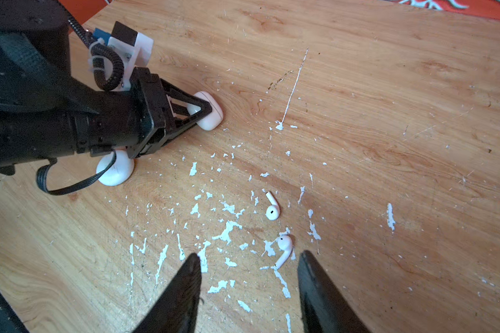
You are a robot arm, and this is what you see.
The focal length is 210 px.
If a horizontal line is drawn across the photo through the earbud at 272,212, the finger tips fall below it.
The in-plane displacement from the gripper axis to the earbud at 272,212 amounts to 1.2 inches right and 4.0 inches down.
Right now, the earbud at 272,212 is 6.6 inches from the gripper tips.
